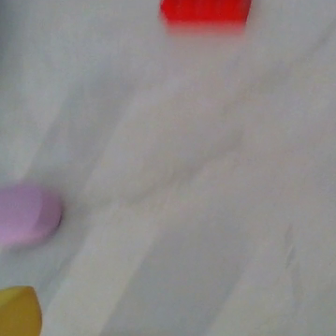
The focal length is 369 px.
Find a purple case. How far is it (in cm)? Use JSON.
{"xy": [19, 213], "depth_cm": 24.3}
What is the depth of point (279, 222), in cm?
21.2
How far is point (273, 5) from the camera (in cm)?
26.2
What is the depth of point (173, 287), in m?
0.22
